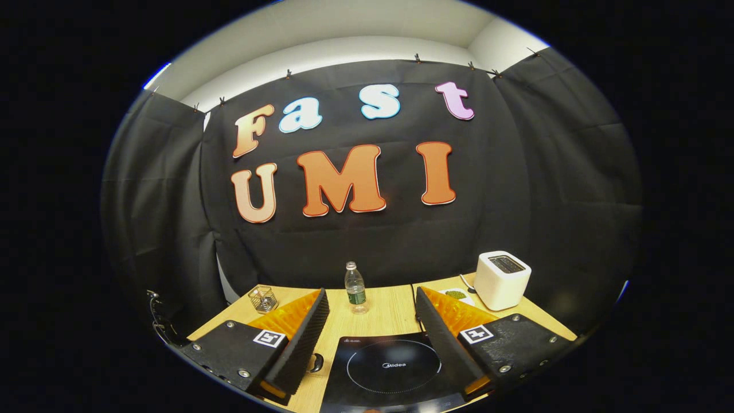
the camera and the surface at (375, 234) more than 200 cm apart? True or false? False.
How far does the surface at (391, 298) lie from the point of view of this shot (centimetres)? 66 cm.
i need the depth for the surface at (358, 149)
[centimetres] 78 cm.
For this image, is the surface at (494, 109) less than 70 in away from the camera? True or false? True.
